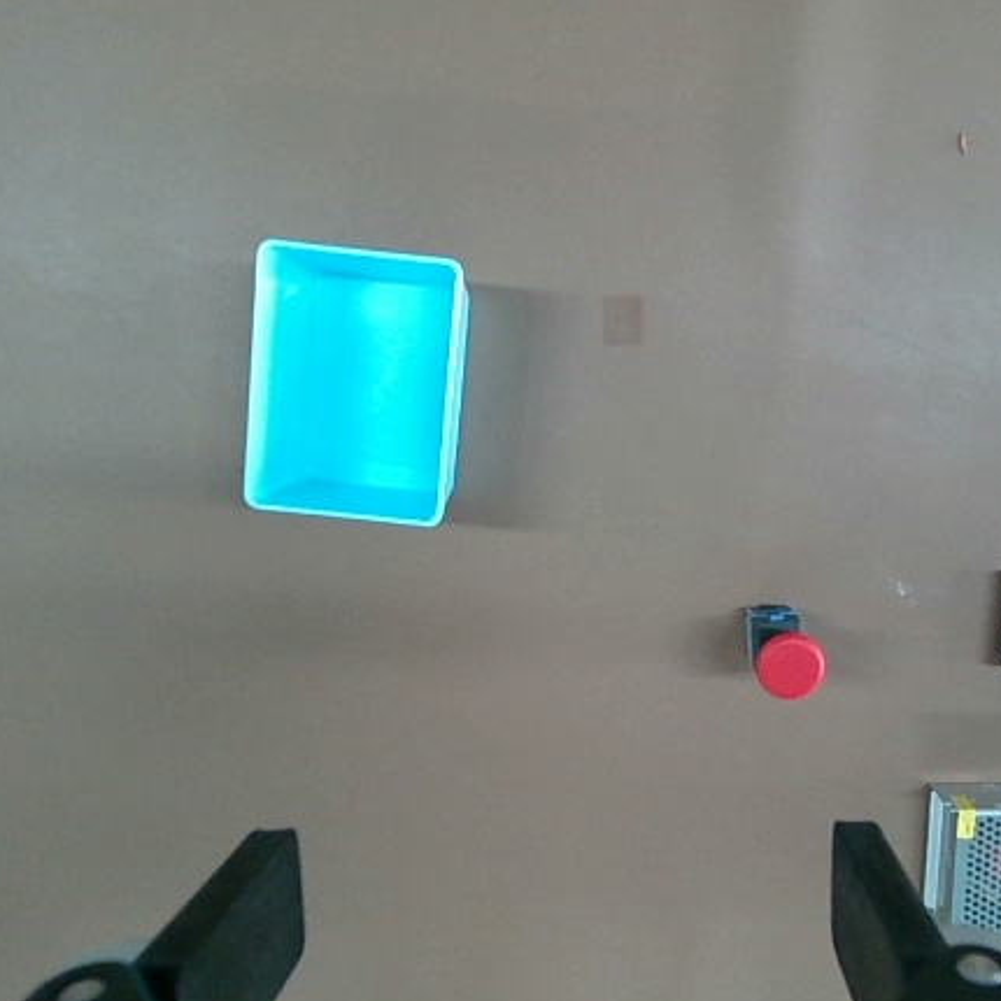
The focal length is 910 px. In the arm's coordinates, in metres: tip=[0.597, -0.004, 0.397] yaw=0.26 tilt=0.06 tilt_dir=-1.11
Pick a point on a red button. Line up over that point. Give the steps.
Red button: pixel (790, 659)
Spot straight below the gripper: (604, 512)
Error right in the picture ≈ 0.101 m
Error up in the picture ≈ -0.075 m
Picture right, in the arm's axes = (cos(yaw), sin(yaw)) = (cos(0.26), sin(0.26)) = (0.966, 0.257)
Picture up, in the arm's axes = (-sin(yaw), cos(yaw)) = (-0.257, 0.966)
Move = error right × picture right + error up × picture up = 0.101 × (0.966, 0.257) + (-0.075) × (-0.257, 0.966) = (0.117, -0.046) m
Target = tip + move = (0.597, -0.004) + (0.117, -0.046) = (0.714, -0.050) m
Length of the move = √(0.117² + (-0.046)²) = 0.126 m
Lined up to begin with (within 0.02 m)? 0.126 ≥ 0.02, so no
